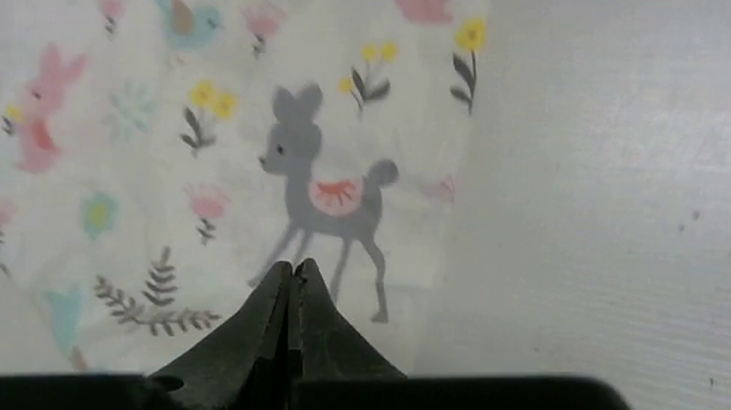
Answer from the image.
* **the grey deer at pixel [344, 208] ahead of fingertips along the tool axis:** 3.3 in
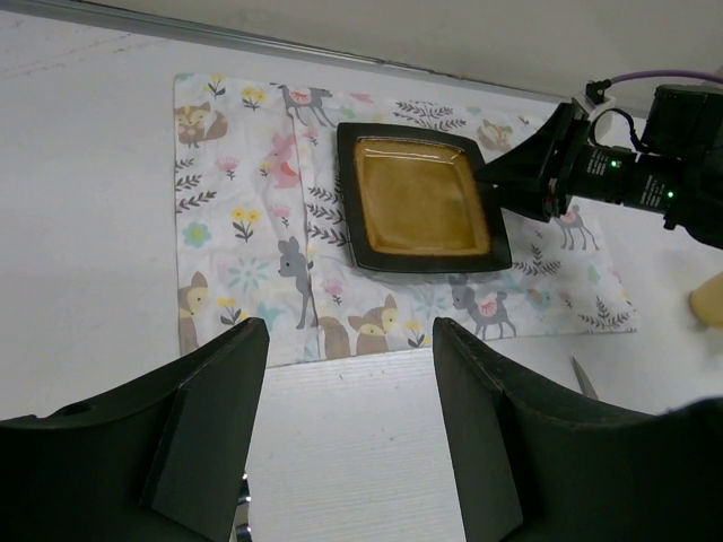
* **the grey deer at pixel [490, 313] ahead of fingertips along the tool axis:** 7.9 in
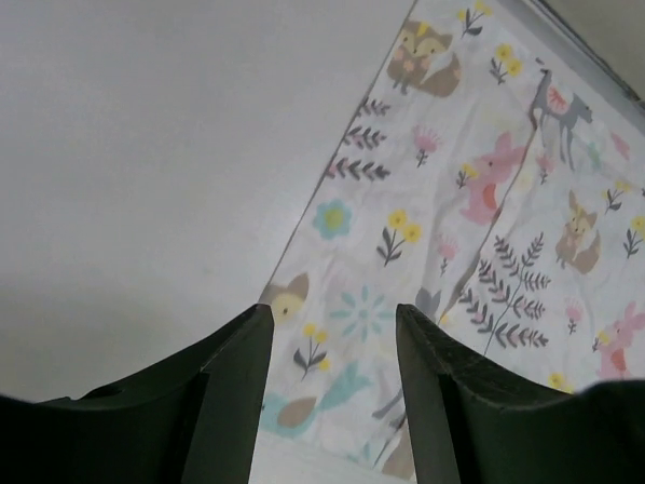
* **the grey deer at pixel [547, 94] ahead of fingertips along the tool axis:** 10.2 in
